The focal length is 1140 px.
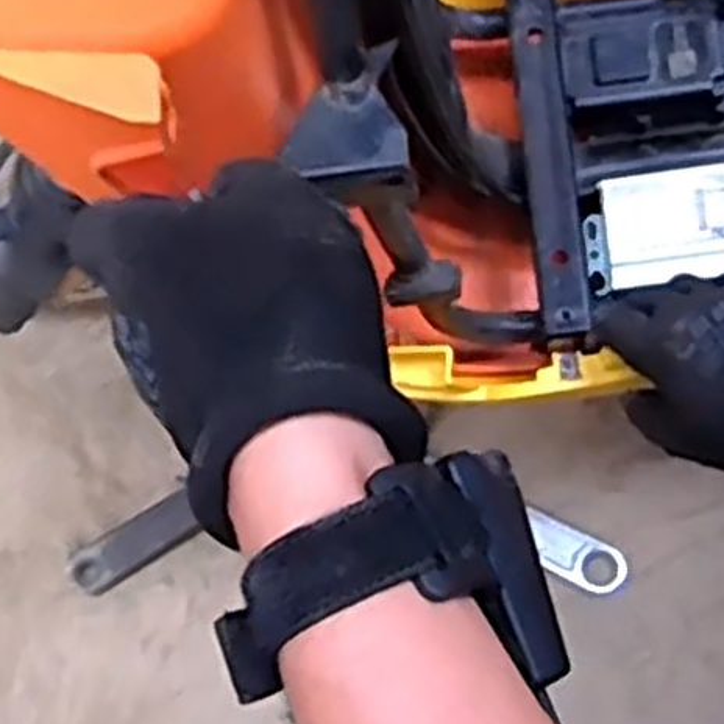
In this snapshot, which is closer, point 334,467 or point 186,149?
point 334,467

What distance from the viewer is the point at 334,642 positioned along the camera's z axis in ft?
0.815

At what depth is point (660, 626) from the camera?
2.565 ft

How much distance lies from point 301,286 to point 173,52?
162 millimetres

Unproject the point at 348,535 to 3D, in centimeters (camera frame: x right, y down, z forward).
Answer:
(-0.3, 3.9, 25.6)

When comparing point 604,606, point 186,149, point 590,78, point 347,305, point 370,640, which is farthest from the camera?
point 604,606

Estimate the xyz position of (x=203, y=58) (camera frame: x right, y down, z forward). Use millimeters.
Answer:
(-55, -106, 421)

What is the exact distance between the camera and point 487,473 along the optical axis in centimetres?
32.4

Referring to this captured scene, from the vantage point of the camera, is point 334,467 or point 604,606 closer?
point 334,467

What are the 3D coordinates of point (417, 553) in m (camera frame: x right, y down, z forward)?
(0.013, 0.044, 0.261)

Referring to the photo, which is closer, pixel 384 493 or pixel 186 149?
pixel 384 493

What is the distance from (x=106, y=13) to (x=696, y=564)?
0.573 metres

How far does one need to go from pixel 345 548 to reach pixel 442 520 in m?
0.029

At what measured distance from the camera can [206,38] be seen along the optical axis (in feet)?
1.378

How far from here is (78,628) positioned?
2.648 ft

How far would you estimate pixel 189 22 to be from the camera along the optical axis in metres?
0.414

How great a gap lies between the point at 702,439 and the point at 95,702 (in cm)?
46.4

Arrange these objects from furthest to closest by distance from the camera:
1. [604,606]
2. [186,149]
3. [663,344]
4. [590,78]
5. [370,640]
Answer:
[604,606], [590,78], [663,344], [186,149], [370,640]

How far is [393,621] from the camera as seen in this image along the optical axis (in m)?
0.253

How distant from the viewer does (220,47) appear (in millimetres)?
425

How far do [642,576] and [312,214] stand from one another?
1.882 ft

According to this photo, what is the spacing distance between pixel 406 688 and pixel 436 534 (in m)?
0.039

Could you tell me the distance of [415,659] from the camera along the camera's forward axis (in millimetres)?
249
